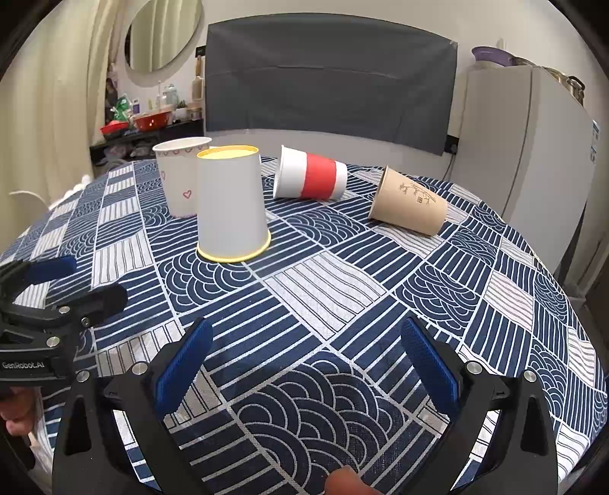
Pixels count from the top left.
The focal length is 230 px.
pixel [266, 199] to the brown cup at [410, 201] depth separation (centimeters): 7.5
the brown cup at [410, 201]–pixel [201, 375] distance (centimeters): 25.1
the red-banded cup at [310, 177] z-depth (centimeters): 27.9
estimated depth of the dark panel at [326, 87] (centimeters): 80.6
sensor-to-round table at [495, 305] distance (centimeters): 16.9
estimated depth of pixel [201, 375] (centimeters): 11.5
